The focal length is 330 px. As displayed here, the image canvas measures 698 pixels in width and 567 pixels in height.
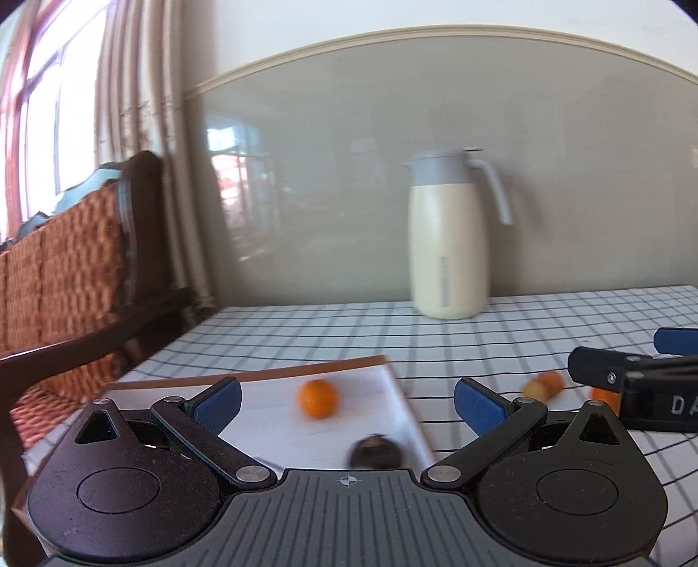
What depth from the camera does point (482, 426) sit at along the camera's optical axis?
10.7 cm

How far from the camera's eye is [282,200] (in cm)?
67.2

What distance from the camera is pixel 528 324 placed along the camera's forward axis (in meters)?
0.459

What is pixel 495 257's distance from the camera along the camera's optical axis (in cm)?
60.3

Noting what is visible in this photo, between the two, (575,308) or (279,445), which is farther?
(575,308)

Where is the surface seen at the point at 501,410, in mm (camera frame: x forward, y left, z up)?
(96, -51, -36)

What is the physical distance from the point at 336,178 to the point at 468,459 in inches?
25.15

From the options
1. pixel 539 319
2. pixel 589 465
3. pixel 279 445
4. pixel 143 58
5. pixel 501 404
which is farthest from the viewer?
pixel 143 58

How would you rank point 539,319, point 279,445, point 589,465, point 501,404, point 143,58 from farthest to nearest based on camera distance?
point 143,58, point 539,319, point 279,445, point 501,404, point 589,465

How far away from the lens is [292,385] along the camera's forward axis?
1.065ft

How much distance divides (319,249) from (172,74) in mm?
595

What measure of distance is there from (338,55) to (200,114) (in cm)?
36.5

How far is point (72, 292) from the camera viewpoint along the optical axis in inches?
23.97

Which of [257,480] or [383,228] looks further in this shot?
[383,228]

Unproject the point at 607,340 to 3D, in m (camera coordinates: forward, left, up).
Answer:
(0.358, -0.370, -0.055)

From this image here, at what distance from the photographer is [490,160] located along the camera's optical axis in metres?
0.552

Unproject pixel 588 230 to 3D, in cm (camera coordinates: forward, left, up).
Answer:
(53.6, -49.9, 14.9)

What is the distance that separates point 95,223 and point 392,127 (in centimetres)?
70.3

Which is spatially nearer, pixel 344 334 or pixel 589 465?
pixel 589 465

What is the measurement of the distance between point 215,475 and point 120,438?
0.029 m

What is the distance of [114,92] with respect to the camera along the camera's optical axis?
56.8cm

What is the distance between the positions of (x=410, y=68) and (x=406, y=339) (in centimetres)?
53.1

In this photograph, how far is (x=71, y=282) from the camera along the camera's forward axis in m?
0.610
